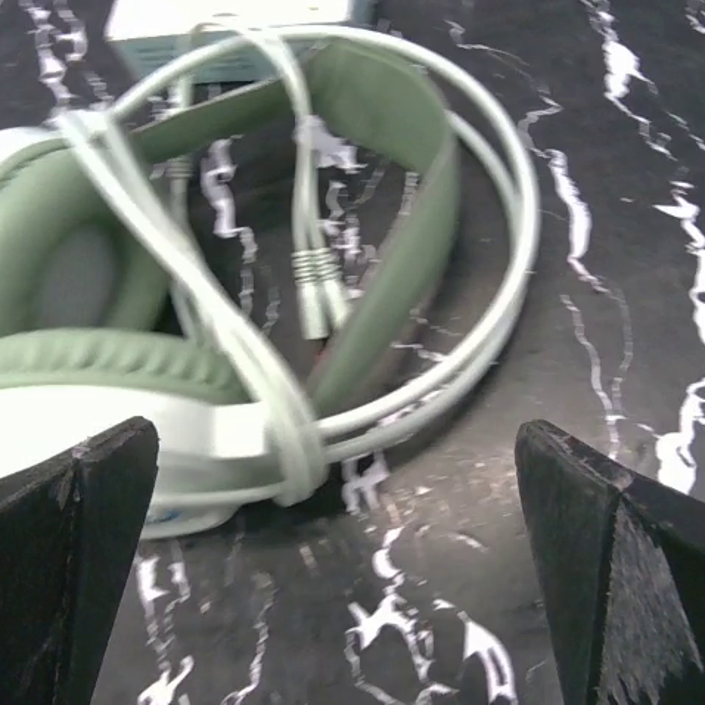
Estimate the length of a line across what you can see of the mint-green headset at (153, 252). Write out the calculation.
Actual size ≈ 14.2 cm
Endpoints: (90, 111), (265, 498)
Apparent size = √((265 − 90)² + (498 − 111)²) = 425 px
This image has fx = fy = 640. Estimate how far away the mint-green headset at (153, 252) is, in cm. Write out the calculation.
Depth = focal length × actual size ÷ apparent size = 640 × 14.2 ÷ 425 = 21.4 cm
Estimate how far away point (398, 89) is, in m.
0.235
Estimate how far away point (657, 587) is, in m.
0.080
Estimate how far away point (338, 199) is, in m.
0.273
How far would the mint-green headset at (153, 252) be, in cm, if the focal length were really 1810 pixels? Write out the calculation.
Depth = focal length × actual size ÷ apparent size = 1810 × 14.2 ÷ 425 = 60.5 cm
